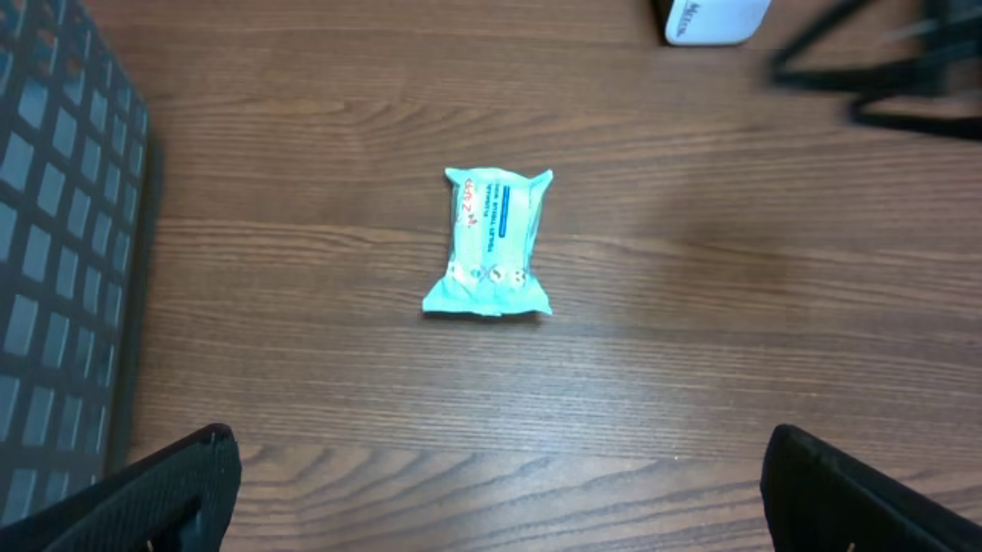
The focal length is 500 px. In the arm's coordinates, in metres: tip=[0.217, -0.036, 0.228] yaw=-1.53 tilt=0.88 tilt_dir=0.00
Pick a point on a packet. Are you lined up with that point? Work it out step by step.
Packet: at (488, 285)
Going straight down, the gripper lands at: (466, 486)
Gap right in the picture ≈ 0.010 m
Gap up in the picture ≈ 0.126 m
Picture right, in the arm's axes = (cos(yaw), sin(yaw)) = (cos(-1.53), sin(-1.53)) = (0.041, -0.999)
Picture up, in the arm's axes = (-sin(yaw), cos(yaw)) = (0.999, 0.041)
Move = gap right * picture right + gap up * picture up = 0.010 * (0.041, -0.999) + 0.126 * (0.999, 0.041) = (0.126, -0.005) m
Target = tip + move = (0.217, -0.036) + (0.126, -0.005) = (0.343, -0.041) m
Length of the move = sqrt(0.126^2 + (-0.005)^2) = 0.126 m
Lined up (within 0.02 m)? 0.126 >= 0.02, so no
